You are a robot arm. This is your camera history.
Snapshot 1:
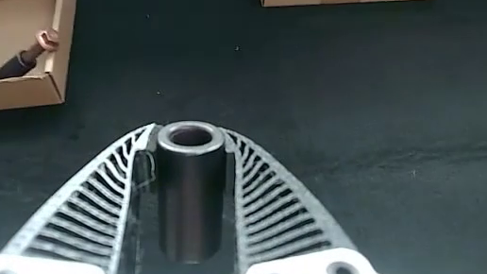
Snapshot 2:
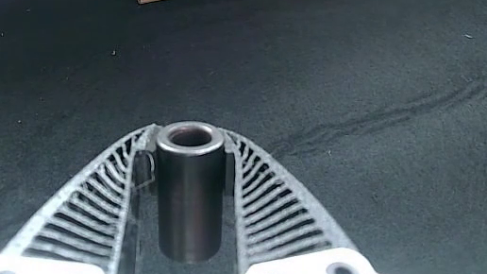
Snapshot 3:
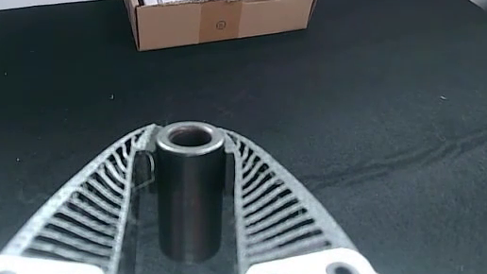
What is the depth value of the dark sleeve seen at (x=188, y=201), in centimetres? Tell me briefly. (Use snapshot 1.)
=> The z-distance from the camera to the dark sleeve seen at (x=188, y=201) is 11.8 centimeters.
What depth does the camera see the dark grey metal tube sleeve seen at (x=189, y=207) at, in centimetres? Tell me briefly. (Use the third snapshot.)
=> The dark grey metal tube sleeve seen at (x=189, y=207) sits 11.8 centimeters from the camera.
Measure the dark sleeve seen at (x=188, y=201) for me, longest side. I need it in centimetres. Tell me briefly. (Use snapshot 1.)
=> The estimate for the length of the dark sleeve seen at (x=188, y=201) is 4.2 centimeters.
